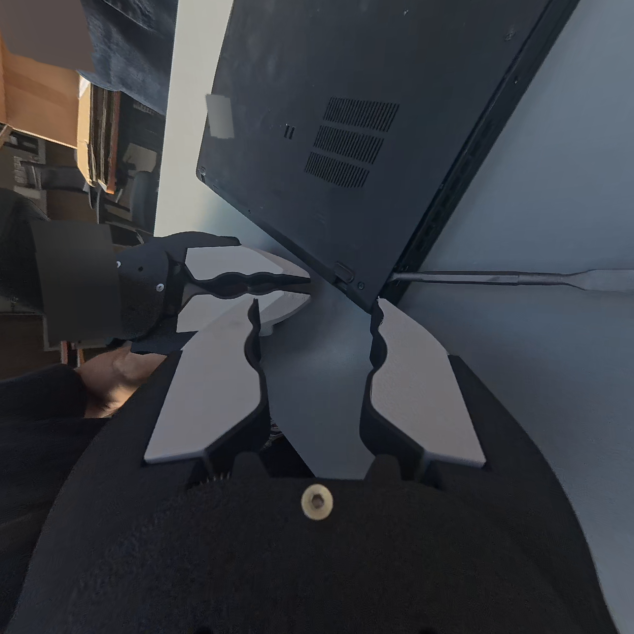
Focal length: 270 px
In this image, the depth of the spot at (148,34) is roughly 71.4 cm.
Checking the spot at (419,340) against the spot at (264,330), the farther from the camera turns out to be the spot at (264,330).
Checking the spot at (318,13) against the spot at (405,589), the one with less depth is the spot at (405,589).
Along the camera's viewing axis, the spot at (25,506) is 19.3 cm out.
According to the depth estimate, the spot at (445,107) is 11.9 cm from the camera.
